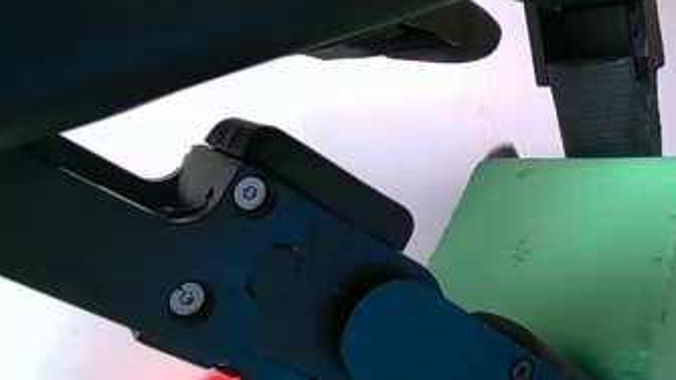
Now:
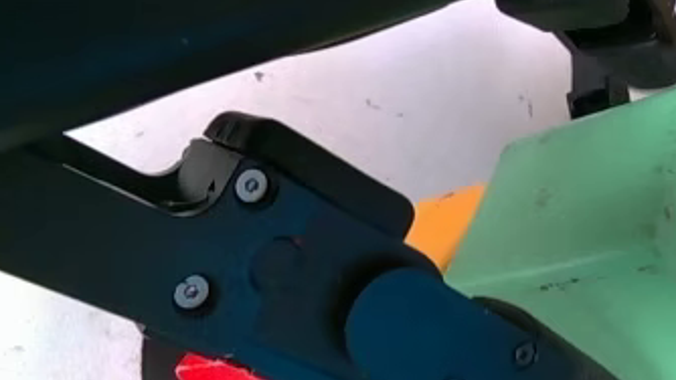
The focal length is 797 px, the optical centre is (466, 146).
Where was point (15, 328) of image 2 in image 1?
out of view
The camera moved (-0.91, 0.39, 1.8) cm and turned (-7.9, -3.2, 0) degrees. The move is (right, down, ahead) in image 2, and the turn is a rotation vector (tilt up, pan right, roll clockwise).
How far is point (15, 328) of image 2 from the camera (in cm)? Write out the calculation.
Match in image 1: out of view, so can't triangulate
Depth: about 17.9 cm
